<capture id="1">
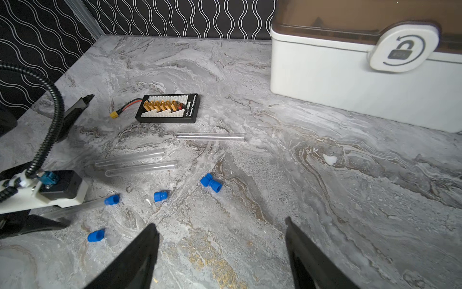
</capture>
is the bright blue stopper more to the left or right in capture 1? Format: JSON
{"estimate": "left"}
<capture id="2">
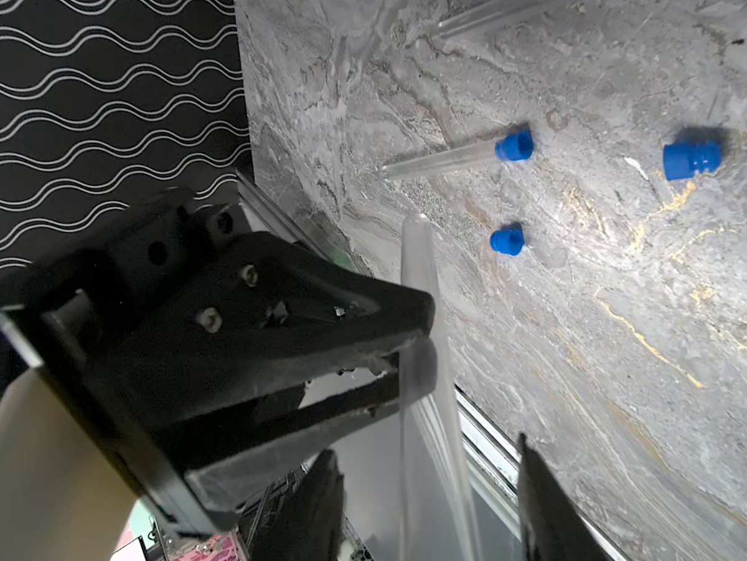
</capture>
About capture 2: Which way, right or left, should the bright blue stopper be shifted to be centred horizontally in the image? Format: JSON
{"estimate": "left"}
